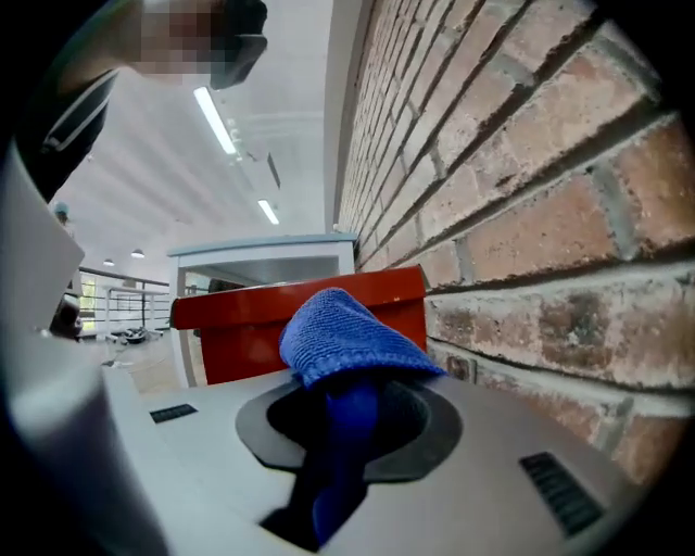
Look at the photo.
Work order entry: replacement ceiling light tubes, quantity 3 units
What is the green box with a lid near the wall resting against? The box is red, not green.
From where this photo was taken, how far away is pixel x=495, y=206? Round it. about 9 centimetres
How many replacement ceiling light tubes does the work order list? 3 units
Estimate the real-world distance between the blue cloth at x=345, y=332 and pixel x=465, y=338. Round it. about 13 centimetres
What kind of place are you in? You're indoors, in a large room with a bare brick wall and long ceiling lights.
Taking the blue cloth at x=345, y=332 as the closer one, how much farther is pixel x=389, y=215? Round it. about 23 centimetres
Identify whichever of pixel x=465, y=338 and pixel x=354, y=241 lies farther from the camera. pixel x=354, y=241
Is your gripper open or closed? I can't tell for certain from this view.
